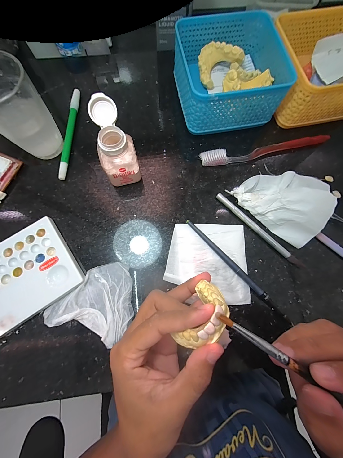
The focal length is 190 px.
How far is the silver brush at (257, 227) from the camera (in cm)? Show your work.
Opposite edges: (216, 194), (301, 267)
Real size across the line of sight: about 14.2 cm
Size in the image = sqrt((301 - 216)^2 + (267 - 194)^2) = 112 px
Distance from the camera = focal length * real size / size in the image = 190 * 14.2 / 112 = 24.1 cm
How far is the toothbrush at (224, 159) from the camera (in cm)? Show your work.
Opposite edges: (198, 157), (327, 140)
Real size across the line of sight: about 18.2 cm
Size in the image = sqrt((327 - 198)^2 + (157 - 140)^2) = 130 px
Distance from the camera = focal length * real size / size in the image = 190 * 18.2 / 130 = 26.6 cm
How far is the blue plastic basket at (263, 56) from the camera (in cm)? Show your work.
Opposite edges: (233, 12), (233, 130)
Real size across the line of sight: about 16.5 cm
Size in the image = 130 - 12 = 118 px
Distance from the camera = focal length * real size / size in the image = 190 * 16.5 / 118 = 26.6 cm
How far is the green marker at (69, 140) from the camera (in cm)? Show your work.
Opposite edges: (77, 89), (61, 180)
Real size across the line of sight: about 13.1 cm
Size in the image = sqrt((77 - 61)^2 + (180 - 89)^2) = 92 px
Distance from the camera = focal length * real size / size in the image = 190 * 13.1 / 92 = 27.1 cm
